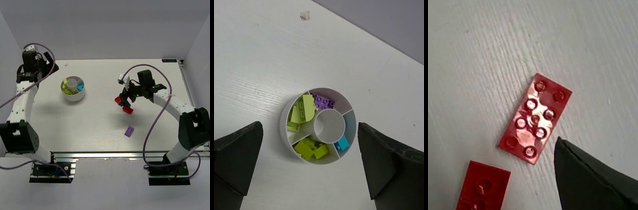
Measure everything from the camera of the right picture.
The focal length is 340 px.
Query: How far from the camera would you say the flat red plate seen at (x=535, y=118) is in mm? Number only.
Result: 256
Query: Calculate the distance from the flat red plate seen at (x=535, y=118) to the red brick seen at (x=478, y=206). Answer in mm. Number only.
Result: 78
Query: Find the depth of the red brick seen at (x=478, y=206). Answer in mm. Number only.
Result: 243
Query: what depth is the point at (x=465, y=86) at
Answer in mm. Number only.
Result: 268
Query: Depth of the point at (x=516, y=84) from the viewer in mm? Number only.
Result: 276
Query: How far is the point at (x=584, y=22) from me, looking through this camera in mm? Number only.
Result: 289
